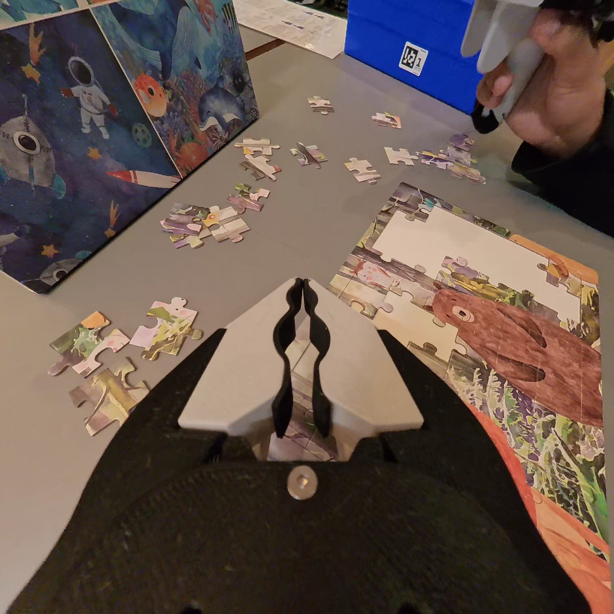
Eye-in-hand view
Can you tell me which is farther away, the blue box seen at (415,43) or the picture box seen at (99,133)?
blue box

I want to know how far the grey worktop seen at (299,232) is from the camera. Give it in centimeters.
24

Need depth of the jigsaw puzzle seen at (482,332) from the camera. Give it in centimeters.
21

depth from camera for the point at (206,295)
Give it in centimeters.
19

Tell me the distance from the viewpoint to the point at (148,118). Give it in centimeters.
21

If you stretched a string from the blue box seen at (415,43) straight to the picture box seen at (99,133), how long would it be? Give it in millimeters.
465

